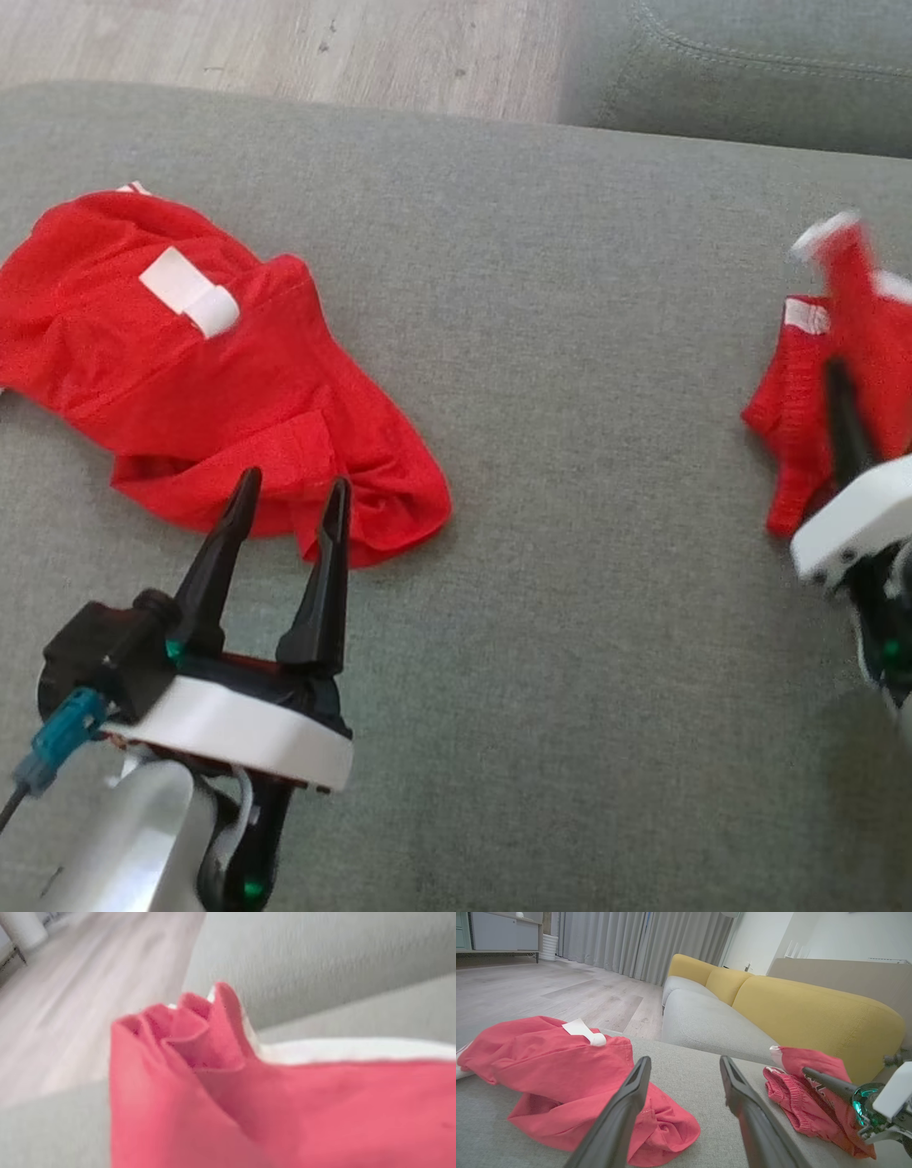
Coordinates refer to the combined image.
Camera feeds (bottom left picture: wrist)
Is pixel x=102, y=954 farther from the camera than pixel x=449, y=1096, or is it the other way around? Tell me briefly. Pixel x=102, y=954 is the more distant one.
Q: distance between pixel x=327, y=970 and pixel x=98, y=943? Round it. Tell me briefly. ~210 cm
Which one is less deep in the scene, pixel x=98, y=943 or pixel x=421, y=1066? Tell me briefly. Pixel x=421, y=1066 is in front.
